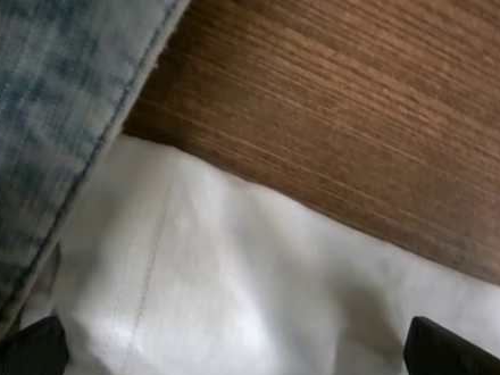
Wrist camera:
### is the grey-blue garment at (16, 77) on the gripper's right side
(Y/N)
N

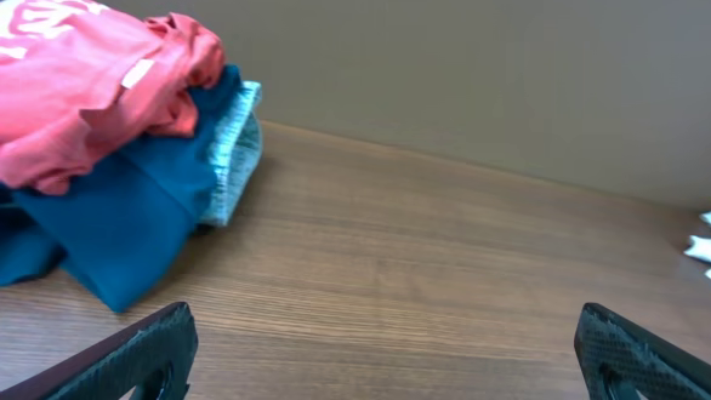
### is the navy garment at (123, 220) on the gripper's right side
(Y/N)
N

